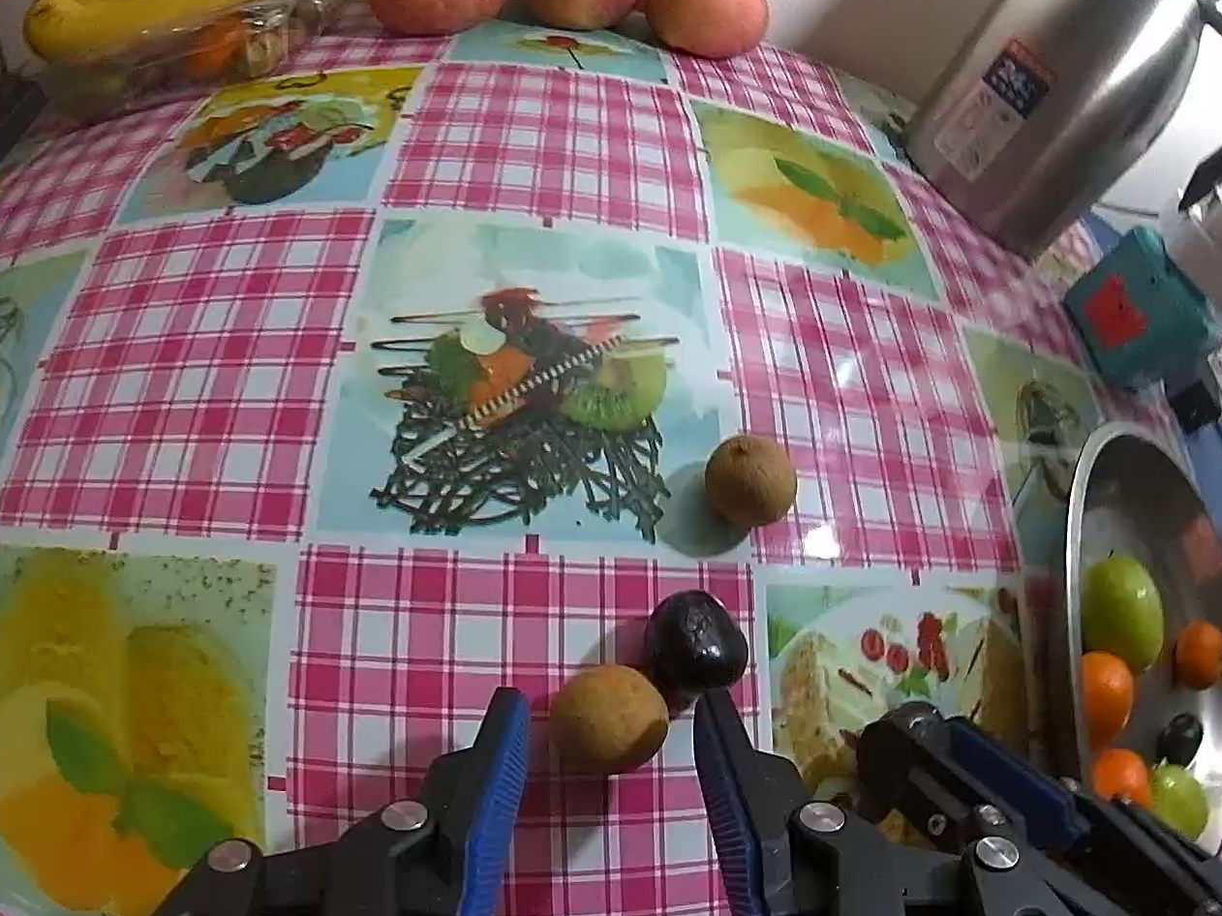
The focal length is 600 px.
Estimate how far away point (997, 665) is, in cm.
17.2
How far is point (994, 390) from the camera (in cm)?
21.4
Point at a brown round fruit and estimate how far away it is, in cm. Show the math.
Pixel: (609, 719)
Endpoints: (551, 738), (664, 701)
Span in pixels = √((664 − 551)² + (738 − 701)²) = 119 px
True span ≈ 2.5 cm
Distance = focal length × true span ÷ span in pixels = 600 × 2.5 ÷ 119 = 12.6 cm
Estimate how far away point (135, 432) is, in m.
0.133
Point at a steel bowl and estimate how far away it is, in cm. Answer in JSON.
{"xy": [1115, 483], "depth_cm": 20.8}
